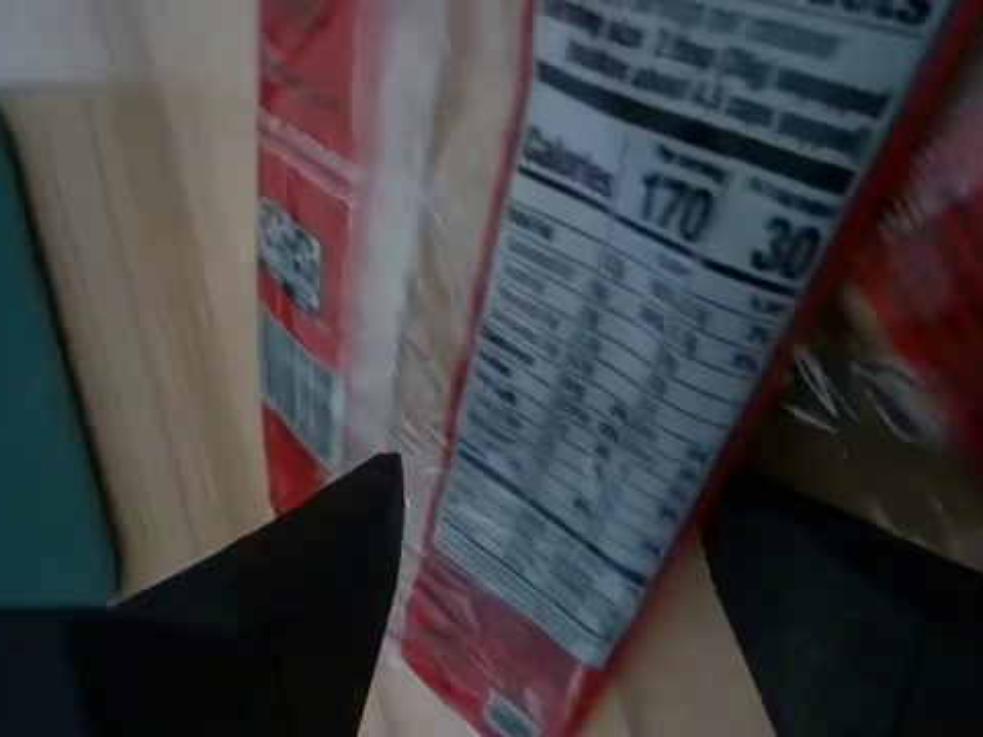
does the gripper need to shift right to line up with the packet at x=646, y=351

Yep.

